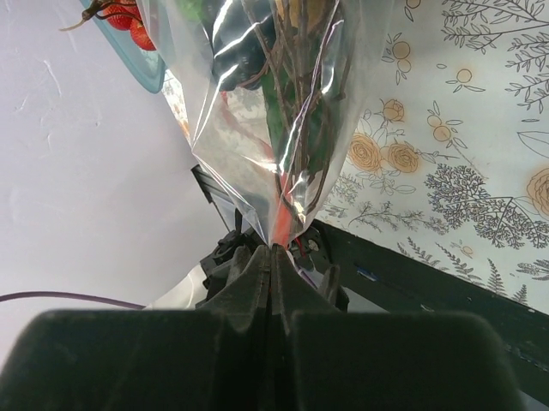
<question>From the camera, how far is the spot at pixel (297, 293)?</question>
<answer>I'd estimate 9.1 cm.</answer>
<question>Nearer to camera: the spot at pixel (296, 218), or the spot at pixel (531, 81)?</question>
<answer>That's the spot at pixel (296, 218).</answer>
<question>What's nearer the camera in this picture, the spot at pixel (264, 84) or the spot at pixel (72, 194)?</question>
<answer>The spot at pixel (264, 84) is in front.</answer>
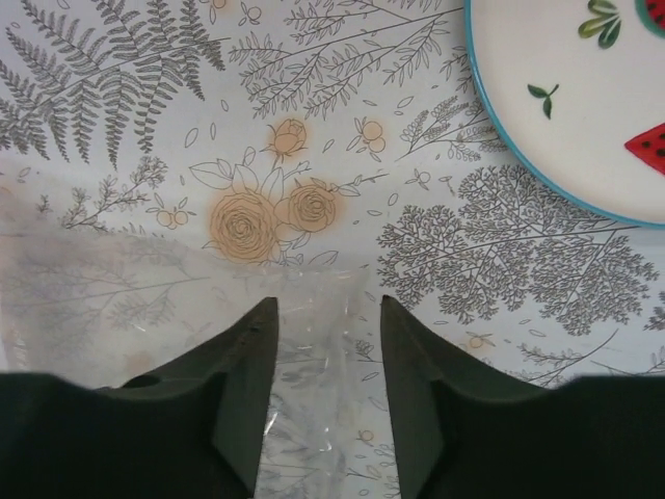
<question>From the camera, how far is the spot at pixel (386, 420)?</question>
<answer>I'd estimate 24.7 cm.</answer>
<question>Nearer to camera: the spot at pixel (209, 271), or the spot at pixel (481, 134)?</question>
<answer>That's the spot at pixel (481, 134).</answer>
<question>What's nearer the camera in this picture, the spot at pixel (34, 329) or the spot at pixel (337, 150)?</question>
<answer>The spot at pixel (337, 150) is in front.</answer>
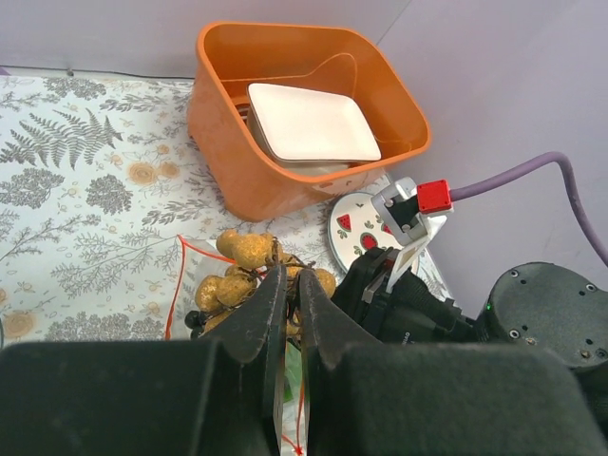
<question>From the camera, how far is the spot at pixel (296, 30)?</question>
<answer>I'd estimate 60.9 cm.</answer>
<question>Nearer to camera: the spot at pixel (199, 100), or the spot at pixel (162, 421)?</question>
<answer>That's the spot at pixel (162, 421).</answer>
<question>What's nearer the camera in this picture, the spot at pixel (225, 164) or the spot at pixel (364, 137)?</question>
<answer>The spot at pixel (225, 164) is in front.</answer>
